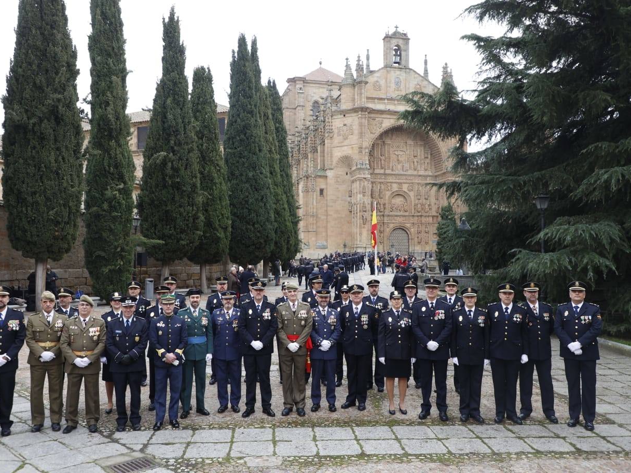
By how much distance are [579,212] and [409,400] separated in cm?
817

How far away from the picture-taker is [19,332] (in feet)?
18.2

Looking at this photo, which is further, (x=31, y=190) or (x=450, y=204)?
(x=450, y=204)

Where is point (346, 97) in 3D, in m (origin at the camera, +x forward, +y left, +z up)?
(46.73, -2.94, 13.33)

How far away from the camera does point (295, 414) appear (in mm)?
6183

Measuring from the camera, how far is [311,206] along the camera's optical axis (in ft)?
154

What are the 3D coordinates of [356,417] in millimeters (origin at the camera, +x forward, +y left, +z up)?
(6075, -511, -2248)

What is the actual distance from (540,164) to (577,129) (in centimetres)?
124

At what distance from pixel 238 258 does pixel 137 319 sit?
1765 cm

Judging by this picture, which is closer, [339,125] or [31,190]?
[31,190]

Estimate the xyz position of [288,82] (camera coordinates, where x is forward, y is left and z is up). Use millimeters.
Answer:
(62428, 3447, 19795)

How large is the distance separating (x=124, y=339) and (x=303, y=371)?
87.8 inches

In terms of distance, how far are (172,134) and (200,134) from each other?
2315 mm

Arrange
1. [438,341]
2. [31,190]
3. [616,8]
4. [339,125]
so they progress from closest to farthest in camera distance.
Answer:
[438,341] < [616,8] < [31,190] < [339,125]

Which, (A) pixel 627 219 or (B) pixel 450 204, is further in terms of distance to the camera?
(B) pixel 450 204

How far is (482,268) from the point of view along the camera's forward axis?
562 inches

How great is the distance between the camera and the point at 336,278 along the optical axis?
1547cm

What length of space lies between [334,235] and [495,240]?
111 feet

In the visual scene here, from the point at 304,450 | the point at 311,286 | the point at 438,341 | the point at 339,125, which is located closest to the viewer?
the point at 304,450

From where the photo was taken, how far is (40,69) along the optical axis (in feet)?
44.9

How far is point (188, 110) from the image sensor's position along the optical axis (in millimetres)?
19086

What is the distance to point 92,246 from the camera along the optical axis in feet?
50.5

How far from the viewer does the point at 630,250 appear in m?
10.1
